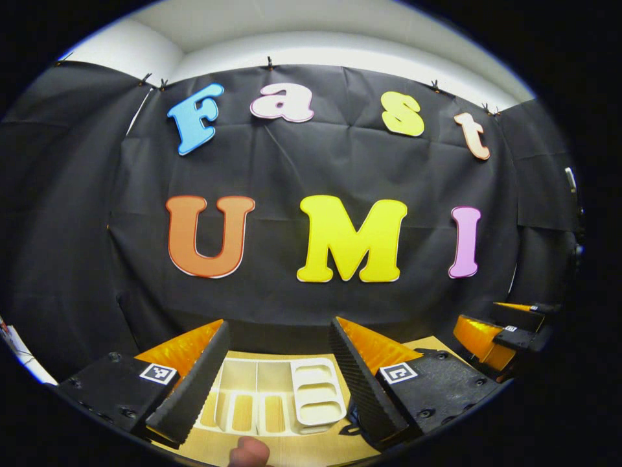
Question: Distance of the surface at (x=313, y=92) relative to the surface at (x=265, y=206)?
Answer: Looks like 52.9 cm.

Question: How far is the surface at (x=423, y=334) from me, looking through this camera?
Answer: Roughly 67.9 cm from the viewpoint.

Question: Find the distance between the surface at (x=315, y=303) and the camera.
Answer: The camera is 62.2 cm from the surface at (x=315, y=303).

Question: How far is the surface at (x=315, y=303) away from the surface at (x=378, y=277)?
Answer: Looks like 22.2 cm.

